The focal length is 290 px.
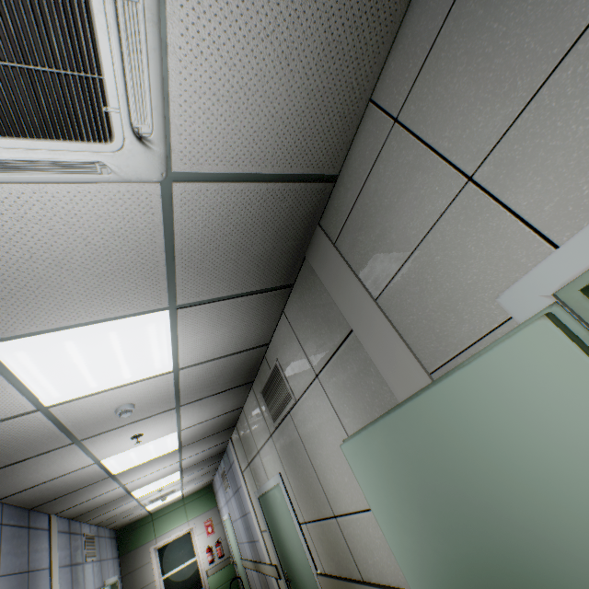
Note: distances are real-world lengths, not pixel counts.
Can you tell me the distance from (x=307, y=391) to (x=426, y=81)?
2.36m

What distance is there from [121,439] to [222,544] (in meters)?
8.87

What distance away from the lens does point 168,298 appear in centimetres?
200

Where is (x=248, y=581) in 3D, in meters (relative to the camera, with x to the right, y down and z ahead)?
(-1.17, 7.22, 7.42)

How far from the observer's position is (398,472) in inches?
59.9

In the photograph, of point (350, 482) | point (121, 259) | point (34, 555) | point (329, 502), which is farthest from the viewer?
point (34, 555)

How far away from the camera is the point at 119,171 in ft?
3.90

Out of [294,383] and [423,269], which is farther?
[294,383]

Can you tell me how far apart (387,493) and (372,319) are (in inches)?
37.3

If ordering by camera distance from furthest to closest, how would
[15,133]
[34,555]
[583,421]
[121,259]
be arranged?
1. [34,555]
2. [121,259]
3. [15,133]
4. [583,421]

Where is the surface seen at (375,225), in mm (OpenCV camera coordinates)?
(445, -379, 1627)

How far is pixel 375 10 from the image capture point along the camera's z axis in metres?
1.18

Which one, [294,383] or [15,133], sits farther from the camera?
[294,383]

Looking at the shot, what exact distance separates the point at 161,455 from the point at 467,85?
580 cm

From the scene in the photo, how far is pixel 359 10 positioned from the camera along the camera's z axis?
1161mm

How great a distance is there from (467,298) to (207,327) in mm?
1911

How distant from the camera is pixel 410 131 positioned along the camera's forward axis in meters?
1.34

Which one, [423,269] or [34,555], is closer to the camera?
[423,269]

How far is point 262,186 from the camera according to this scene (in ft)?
5.27

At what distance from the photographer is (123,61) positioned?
94 cm

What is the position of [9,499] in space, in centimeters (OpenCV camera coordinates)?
(-335, 241, 346)

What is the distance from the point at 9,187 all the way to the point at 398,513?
90.4 inches

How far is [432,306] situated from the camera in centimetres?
141
